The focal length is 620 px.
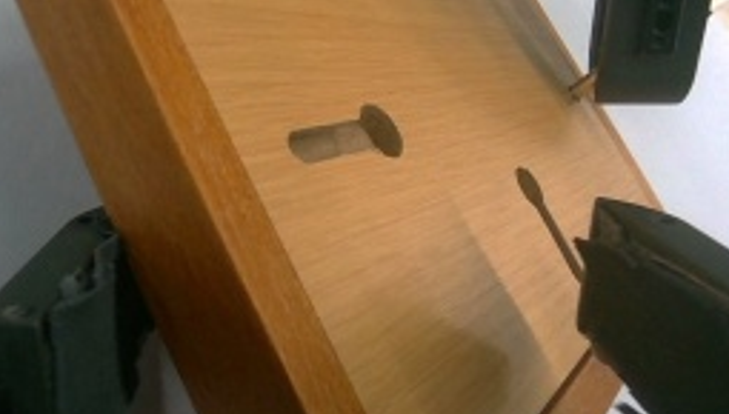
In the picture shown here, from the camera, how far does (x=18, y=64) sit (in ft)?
0.368

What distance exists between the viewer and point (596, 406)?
4.18 inches

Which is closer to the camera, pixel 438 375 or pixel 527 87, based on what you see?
pixel 438 375

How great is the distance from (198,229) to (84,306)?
0.015m

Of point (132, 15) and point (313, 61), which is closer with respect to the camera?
point (132, 15)

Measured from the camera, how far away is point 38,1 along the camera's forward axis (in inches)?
2.89

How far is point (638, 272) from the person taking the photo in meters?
0.084

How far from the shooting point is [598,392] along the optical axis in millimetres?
109

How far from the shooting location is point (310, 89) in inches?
3.41

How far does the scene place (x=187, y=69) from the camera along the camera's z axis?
71mm

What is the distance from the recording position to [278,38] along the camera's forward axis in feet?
0.282

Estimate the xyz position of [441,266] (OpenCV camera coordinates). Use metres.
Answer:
(0.011, 0.009, 0.092)

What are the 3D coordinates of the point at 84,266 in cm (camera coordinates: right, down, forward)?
(-3.2, 0.7, 6.8)

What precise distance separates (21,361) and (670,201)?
251 millimetres

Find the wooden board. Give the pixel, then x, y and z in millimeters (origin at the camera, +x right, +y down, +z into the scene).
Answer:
(381,215), at (2, 1, 86)

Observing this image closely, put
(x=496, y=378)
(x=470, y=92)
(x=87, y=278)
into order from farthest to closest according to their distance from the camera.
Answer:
(x=470, y=92) → (x=496, y=378) → (x=87, y=278)

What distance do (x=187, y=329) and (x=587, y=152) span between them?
0.452 feet

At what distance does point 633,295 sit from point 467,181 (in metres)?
0.033
